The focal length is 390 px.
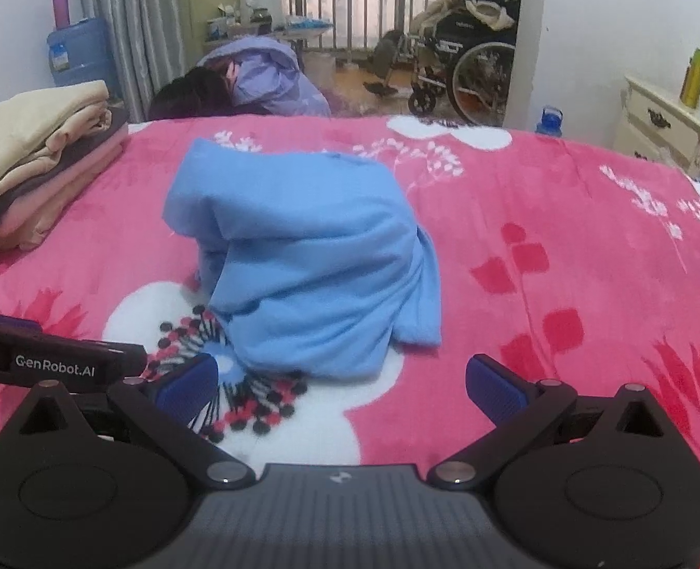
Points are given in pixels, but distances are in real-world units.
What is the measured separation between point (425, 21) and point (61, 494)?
6.454ft

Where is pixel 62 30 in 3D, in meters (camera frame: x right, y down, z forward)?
(-1.049, -0.938, 0.872)

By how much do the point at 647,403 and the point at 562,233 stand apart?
33.5 centimetres

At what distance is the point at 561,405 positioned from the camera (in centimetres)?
7.7

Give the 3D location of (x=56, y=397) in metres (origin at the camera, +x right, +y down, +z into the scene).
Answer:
(-0.069, 0.026, 0.068)

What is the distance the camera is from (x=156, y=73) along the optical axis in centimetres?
120.8

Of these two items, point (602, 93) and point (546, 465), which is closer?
point (546, 465)

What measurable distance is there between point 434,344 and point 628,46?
146.1cm

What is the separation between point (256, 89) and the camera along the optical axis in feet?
2.528

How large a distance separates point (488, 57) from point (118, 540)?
1.877m

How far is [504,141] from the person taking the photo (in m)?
0.491

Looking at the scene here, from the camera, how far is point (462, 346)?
260mm

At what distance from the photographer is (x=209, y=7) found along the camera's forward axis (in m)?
1.526

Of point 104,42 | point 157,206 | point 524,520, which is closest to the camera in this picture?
point 524,520

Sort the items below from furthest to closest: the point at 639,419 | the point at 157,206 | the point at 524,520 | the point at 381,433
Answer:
the point at 157,206 → the point at 381,433 → the point at 639,419 → the point at 524,520

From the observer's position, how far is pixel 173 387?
0.097 m

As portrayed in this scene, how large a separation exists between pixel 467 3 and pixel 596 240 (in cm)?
149.9

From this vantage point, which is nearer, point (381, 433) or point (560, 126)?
point (381, 433)

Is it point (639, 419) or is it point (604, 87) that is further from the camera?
point (604, 87)

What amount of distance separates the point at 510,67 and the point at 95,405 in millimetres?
1826

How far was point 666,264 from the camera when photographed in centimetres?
32.5

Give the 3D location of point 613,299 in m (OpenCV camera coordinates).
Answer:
(0.241, 0.013, 0.292)

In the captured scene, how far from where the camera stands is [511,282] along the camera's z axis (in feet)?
1.011
